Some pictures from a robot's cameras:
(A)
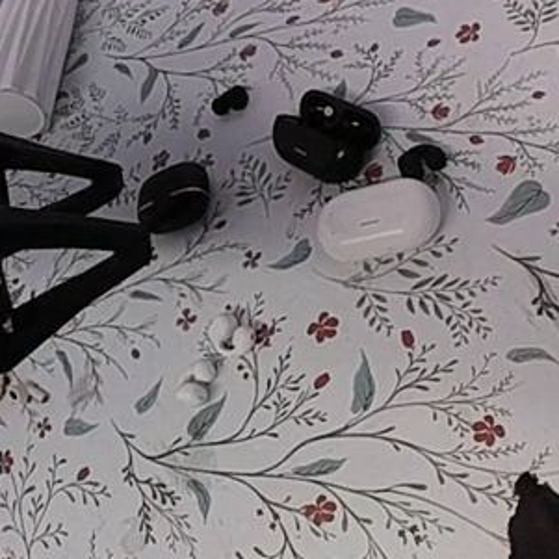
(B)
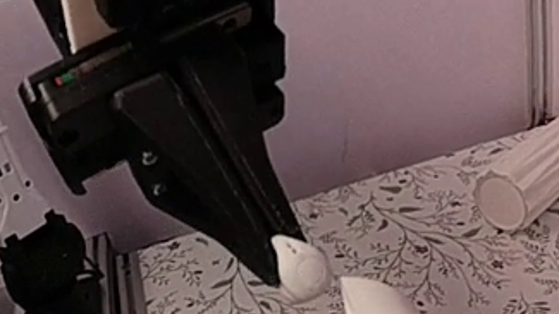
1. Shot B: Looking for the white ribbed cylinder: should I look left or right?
right
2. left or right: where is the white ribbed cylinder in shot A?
left
